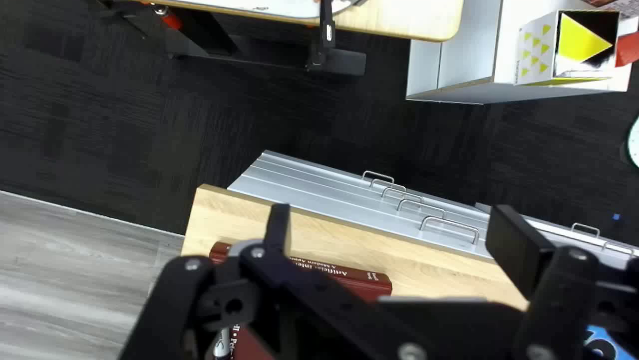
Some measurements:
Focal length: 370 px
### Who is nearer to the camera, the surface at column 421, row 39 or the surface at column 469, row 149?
Looks like the surface at column 421, row 39.

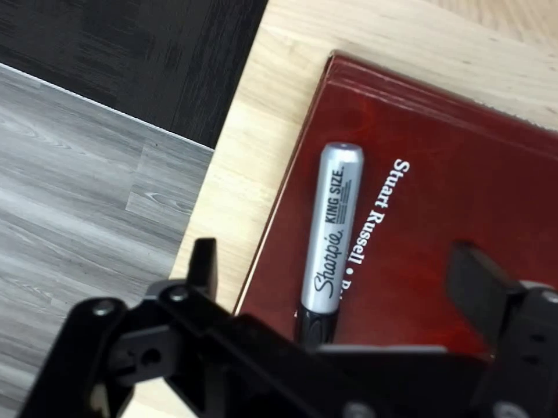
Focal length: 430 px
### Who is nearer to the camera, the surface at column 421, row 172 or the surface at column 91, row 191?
Looks like the surface at column 421, row 172.

